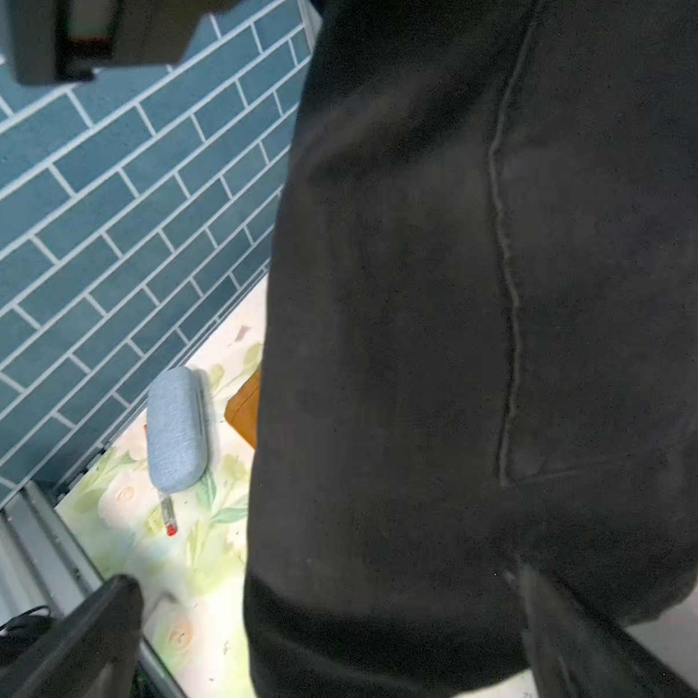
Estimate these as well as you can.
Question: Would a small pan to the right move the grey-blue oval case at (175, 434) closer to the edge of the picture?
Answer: yes

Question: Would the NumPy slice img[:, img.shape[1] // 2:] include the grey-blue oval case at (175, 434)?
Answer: no

